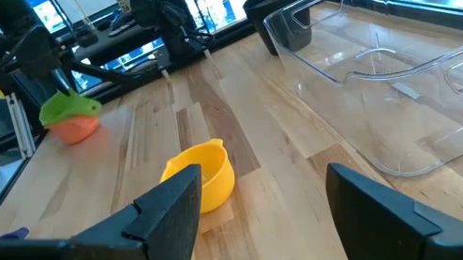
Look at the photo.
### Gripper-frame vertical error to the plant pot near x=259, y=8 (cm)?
Up 5.8 cm.

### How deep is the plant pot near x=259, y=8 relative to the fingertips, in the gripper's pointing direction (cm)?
Approx. 44.2 cm.

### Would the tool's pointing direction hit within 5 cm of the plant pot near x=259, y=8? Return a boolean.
False

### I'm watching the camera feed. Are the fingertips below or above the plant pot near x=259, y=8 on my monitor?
Below.

